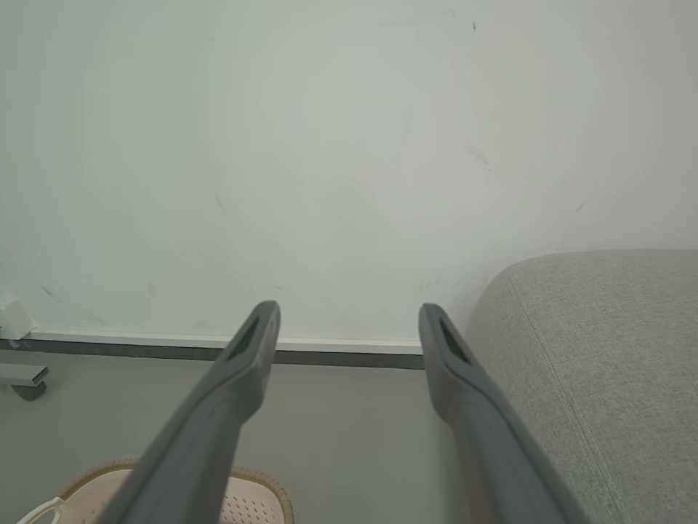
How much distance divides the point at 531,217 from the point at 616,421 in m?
0.394

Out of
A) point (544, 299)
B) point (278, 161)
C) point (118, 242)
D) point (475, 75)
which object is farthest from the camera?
point (118, 242)

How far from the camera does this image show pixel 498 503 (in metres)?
0.052

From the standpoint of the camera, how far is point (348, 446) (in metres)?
0.590

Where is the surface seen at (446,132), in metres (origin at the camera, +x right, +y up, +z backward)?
(0.141, 0.189, -0.524)

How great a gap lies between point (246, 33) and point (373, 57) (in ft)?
0.583

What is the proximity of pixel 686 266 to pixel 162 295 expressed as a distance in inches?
33.26

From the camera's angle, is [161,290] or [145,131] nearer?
[145,131]

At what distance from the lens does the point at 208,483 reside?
0.198 ft

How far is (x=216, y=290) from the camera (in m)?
0.712

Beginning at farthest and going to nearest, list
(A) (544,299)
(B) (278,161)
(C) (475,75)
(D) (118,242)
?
1. (D) (118,242)
2. (B) (278,161)
3. (C) (475,75)
4. (A) (544,299)

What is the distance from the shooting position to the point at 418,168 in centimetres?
55.2

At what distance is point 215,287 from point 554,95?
2.150 feet

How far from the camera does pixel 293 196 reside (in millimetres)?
601

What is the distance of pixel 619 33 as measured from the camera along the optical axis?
1.442ft

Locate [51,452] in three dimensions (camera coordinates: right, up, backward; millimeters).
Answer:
(-556, -353, -608)

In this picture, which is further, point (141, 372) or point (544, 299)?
point (141, 372)

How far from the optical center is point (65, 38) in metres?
0.531

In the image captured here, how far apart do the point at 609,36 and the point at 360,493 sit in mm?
720

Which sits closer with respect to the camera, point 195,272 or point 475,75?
point 475,75

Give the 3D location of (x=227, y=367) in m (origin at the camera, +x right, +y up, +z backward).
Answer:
(-0.028, -0.024, -0.080)

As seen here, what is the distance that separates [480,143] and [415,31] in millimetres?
172

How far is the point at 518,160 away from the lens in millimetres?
527
